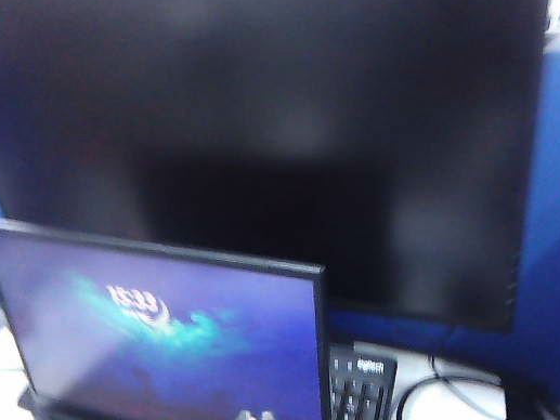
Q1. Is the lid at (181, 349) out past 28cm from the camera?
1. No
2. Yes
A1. 2

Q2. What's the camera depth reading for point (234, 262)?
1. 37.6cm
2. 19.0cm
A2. 1

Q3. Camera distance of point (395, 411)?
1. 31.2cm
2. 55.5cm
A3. 2

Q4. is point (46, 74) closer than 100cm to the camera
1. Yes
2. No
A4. 1

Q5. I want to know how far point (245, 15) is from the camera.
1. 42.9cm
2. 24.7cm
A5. 1

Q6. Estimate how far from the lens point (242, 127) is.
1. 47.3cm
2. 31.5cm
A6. 1

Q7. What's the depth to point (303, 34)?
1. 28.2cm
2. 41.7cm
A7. 2

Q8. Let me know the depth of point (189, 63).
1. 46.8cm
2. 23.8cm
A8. 1

